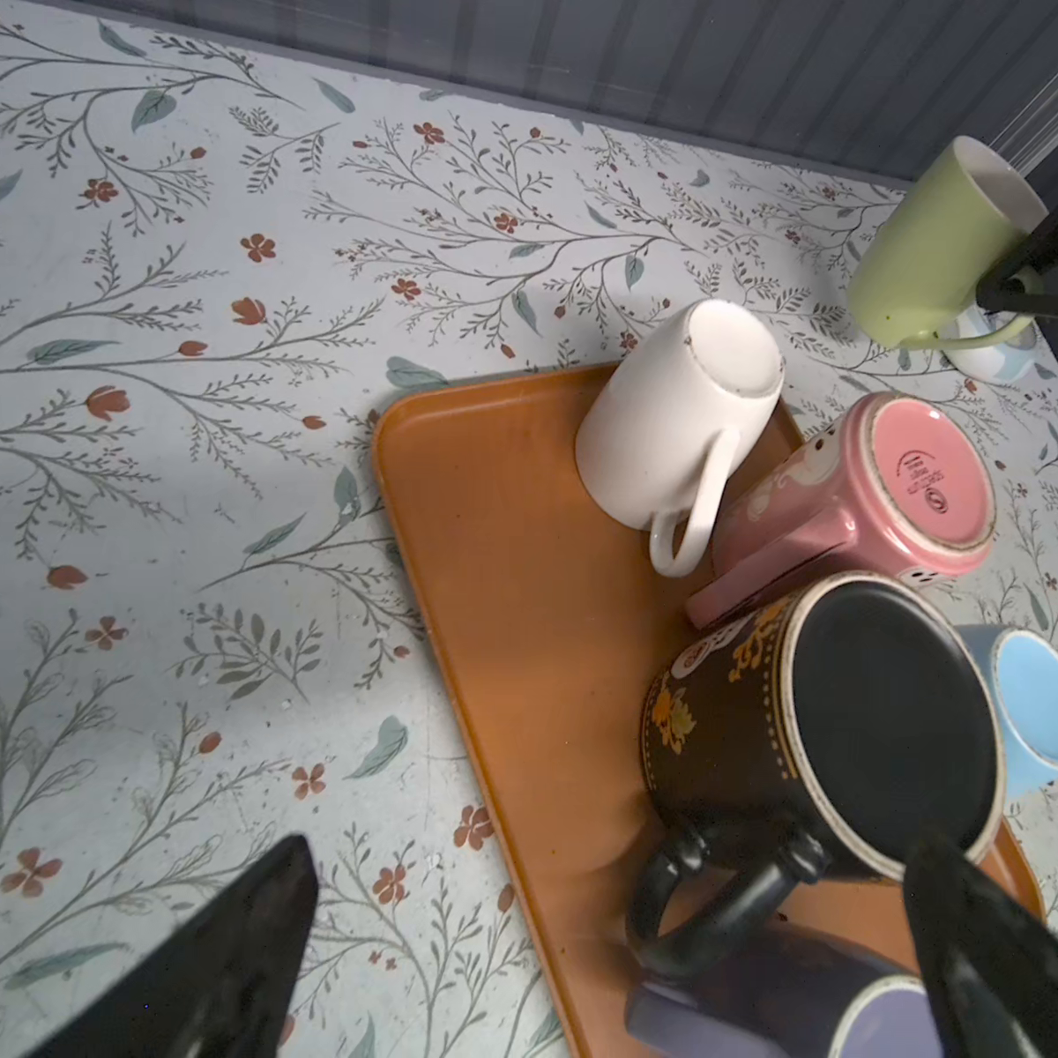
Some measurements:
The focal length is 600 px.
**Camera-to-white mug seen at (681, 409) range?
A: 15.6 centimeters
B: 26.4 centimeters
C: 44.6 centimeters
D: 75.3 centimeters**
B

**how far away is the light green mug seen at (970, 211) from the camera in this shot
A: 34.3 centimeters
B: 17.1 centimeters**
A

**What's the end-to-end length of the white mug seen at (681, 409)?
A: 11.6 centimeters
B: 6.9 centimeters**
A

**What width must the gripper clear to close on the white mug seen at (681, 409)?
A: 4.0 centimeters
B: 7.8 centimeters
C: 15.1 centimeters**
B

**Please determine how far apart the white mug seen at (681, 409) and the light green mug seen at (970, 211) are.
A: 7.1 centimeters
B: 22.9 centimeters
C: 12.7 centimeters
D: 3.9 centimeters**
B

